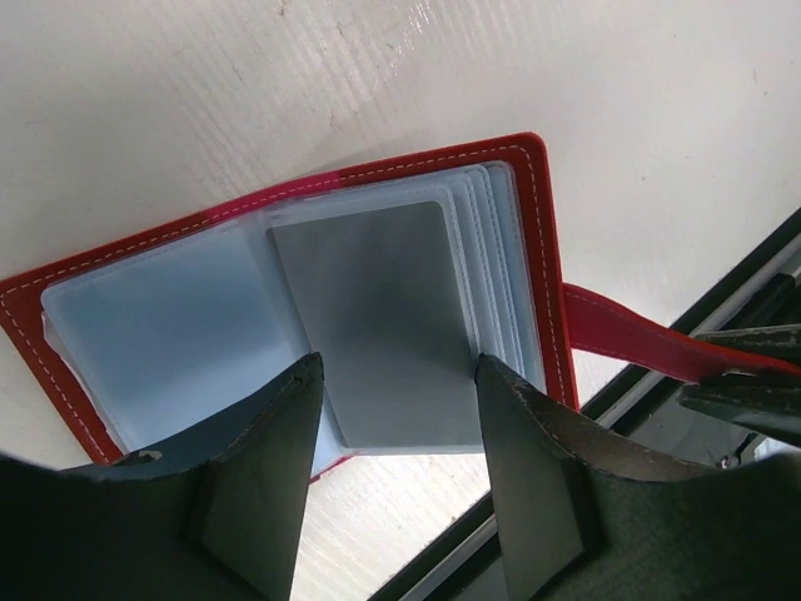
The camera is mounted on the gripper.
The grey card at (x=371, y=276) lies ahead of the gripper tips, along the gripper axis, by 1.7 centimetres.
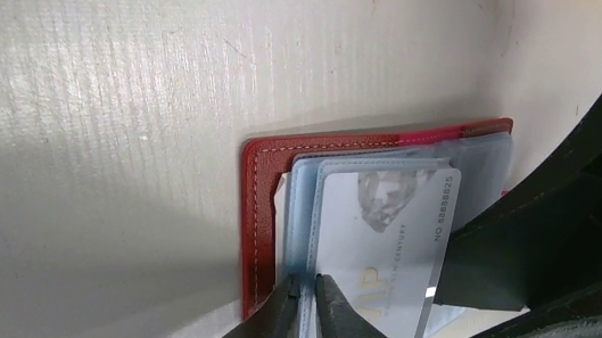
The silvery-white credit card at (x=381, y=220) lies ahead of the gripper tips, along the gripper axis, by 2.1 centimetres.
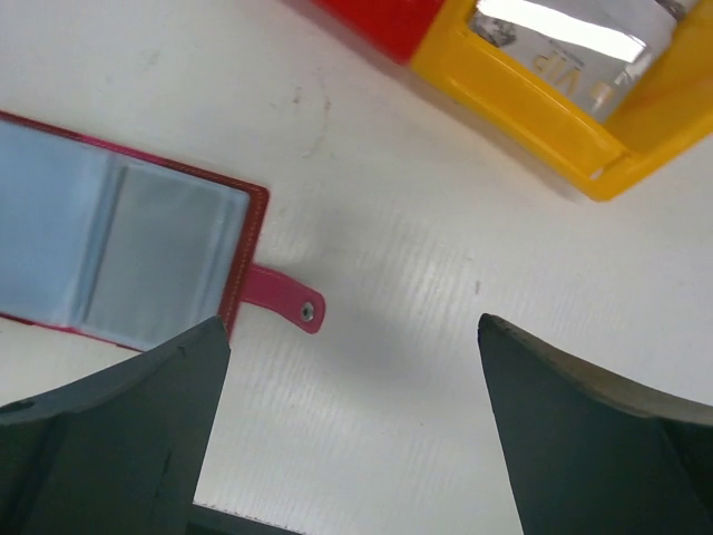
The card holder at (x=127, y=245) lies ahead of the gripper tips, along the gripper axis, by 7.0 centimetres.
